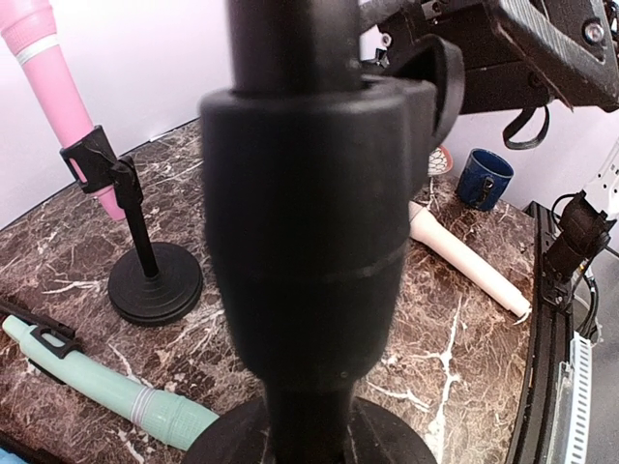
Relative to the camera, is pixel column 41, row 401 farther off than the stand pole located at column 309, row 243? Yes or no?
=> yes
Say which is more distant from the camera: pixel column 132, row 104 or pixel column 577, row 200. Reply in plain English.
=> Of pixel column 132, row 104 and pixel column 577, row 200, the one with the larger depth is pixel column 132, row 104.
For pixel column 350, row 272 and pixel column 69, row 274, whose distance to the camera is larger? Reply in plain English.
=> Of the two, pixel column 350, row 272 and pixel column 69, row 274, the farther is pixel column 69, row 274.
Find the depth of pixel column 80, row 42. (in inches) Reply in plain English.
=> The image puts pixel column 80, row 42 at a depth of 14.6in.
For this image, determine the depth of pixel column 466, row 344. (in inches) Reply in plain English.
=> The camera is separated from pixel column 466, row 344 by 13.6in.
